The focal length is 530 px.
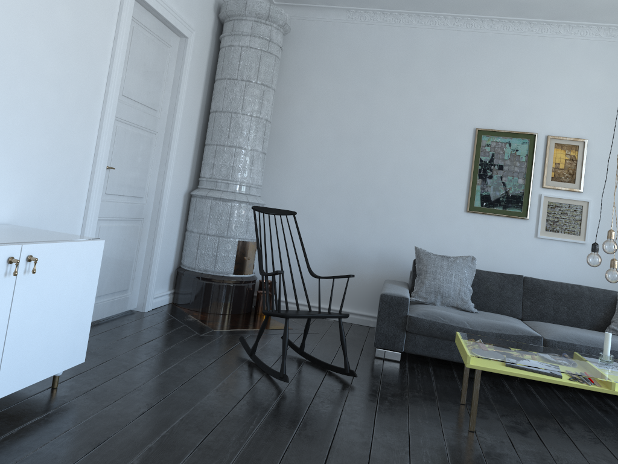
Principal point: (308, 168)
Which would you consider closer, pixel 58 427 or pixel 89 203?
pixel 58 427

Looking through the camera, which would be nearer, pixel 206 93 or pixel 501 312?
pixel 501 312

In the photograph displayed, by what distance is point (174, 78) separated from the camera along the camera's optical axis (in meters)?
4.58

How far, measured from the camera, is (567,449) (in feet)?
8.88

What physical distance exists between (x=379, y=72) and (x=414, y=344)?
2.69m

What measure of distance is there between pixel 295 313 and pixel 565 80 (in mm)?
3528

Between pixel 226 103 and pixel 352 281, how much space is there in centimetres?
211

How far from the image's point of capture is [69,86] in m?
3.16

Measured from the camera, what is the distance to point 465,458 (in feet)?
7.98

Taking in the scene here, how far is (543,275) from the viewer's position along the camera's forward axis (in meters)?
4.90

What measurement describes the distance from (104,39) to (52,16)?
50 cm

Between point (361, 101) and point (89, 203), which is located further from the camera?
point (361, 101)

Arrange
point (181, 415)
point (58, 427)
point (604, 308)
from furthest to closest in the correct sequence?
point (604, 308) → point (181, 415) → point (58, 427)

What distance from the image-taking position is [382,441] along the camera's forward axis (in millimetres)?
2488

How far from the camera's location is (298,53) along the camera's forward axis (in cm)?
553

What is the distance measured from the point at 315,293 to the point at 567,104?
9.87ft

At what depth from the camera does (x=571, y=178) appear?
16.2ft

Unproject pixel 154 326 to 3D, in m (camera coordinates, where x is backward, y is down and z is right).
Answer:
(-4.00, 1.19, -1.17)

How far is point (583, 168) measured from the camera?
4.91 m

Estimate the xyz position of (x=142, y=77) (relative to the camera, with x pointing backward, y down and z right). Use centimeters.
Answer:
(-408, -70, -128)

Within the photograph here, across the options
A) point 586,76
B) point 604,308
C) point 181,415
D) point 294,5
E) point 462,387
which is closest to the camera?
point 181,415

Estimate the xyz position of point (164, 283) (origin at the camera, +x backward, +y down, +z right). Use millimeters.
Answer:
(-4782, 1034, -1300)

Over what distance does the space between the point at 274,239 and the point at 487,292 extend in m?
2.07
